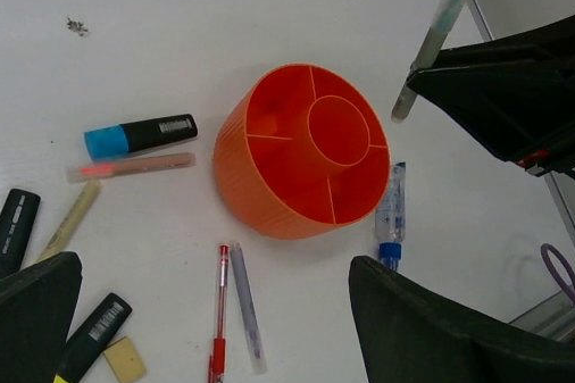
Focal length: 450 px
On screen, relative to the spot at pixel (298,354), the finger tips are higher.
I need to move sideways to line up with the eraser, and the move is 7.6 centimetres left.
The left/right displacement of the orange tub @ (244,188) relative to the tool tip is 1.8 centimetres right.
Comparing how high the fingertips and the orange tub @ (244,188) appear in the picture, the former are lower.
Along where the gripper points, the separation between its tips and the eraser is 4.7 centimetres.
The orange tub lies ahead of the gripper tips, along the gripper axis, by 16.7 centimetres.
